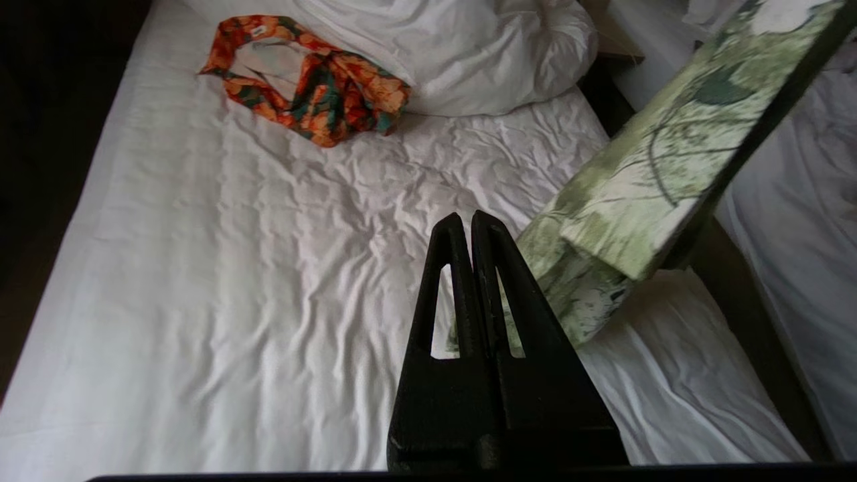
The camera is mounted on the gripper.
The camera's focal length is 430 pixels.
The estimated length of the small orange-and-dark-green patterned garment near (304, 76) is 45 cm.
The true width of the small orange-and-dark-green patterned garment near (304, 76) is 20 cm.
The range from the camera to the small orange-and-dark-green patterned garment near (304, 76) is 86 cm.
